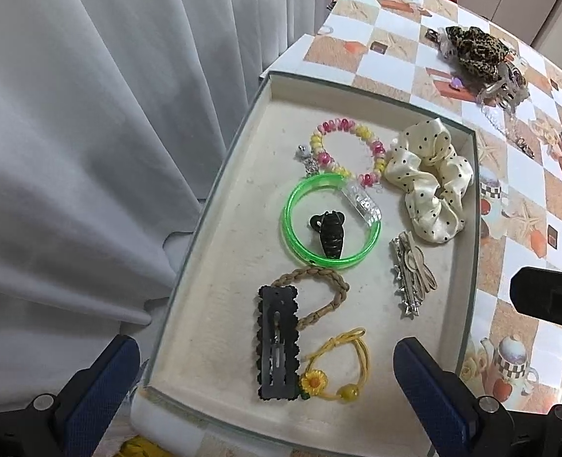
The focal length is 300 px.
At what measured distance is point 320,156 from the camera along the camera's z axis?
0.26 metres

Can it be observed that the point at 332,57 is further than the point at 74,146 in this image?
No

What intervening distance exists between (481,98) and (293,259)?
0.32 meters

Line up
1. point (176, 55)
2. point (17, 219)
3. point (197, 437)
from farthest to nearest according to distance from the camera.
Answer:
1. point (176, 55)
2. point (17, 219)
3. point (197, 437)

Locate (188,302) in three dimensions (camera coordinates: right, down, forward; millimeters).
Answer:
(-71, 56, 221)

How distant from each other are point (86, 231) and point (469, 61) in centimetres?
56.7

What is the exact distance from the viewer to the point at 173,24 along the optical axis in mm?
368

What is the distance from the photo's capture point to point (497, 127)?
0.29 m

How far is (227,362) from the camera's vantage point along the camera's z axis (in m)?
0.21

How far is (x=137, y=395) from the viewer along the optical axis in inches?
7.91

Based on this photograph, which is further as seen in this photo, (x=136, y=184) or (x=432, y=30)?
(x=136, y=184)

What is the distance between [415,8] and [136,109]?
1.599ft

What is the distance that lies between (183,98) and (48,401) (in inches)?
21.55

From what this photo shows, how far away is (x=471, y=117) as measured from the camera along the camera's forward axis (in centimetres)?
29.6

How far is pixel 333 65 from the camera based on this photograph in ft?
1.05

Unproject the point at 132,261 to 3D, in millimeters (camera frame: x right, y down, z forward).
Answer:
(-273, 58, 512)

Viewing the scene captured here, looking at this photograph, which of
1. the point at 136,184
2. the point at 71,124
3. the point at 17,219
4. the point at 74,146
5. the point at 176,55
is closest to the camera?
the point at 17,219

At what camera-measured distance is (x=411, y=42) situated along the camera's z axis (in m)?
0.34

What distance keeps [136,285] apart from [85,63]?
1.507 ft

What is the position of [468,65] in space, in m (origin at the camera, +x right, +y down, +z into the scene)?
(0.240, -0.211, 0.294)

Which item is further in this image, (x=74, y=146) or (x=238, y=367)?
(x=74, y=146)

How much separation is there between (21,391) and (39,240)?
290 mm

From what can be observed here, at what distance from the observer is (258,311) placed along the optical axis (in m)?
0.22
